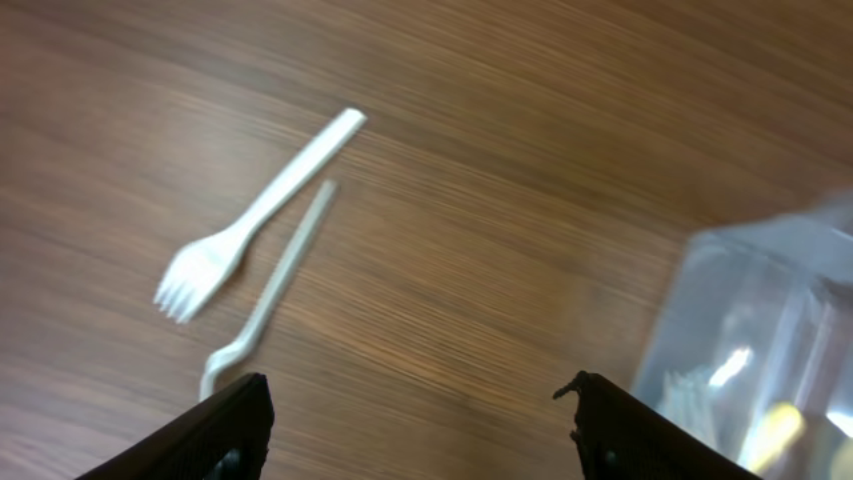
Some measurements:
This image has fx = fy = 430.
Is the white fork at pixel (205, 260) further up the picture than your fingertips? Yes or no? Yes.
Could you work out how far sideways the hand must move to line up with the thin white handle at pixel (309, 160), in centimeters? Left 7.3 cm.
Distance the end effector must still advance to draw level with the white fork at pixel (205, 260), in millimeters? 149 mm.
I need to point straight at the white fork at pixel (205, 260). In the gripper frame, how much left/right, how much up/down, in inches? Left 5.1 in, down 1.9 in.
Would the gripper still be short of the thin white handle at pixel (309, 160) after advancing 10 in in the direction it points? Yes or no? No.
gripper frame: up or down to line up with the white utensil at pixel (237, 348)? Down.
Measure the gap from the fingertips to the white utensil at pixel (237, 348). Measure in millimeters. 201 mm.
